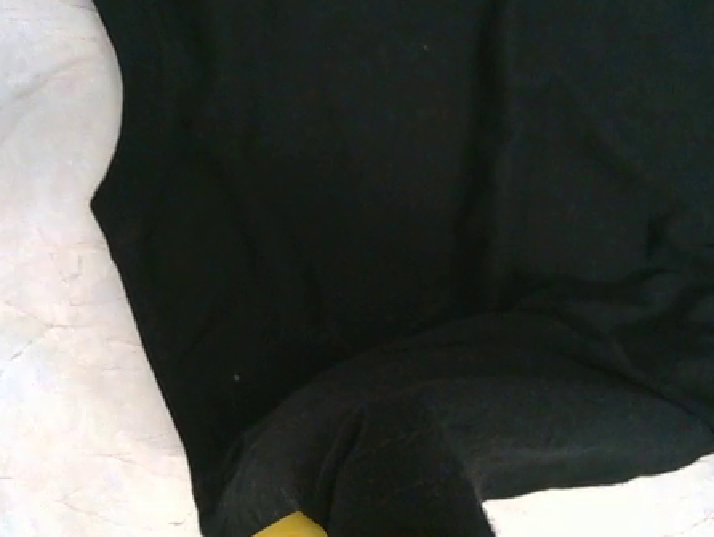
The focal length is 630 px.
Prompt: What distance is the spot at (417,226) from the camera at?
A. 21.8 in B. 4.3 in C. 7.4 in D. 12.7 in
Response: D. 12.7 in

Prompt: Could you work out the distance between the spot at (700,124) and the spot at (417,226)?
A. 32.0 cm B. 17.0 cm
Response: B. 17.0 cm

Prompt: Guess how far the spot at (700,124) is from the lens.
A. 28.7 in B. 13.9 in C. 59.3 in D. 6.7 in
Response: B. 13.9 in

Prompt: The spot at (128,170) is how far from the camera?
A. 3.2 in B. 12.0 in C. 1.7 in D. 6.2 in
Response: B. 12.0 in

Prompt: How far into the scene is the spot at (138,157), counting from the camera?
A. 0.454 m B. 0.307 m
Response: B. 0.307 m

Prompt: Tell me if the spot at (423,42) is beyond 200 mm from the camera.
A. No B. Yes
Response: B. Yes

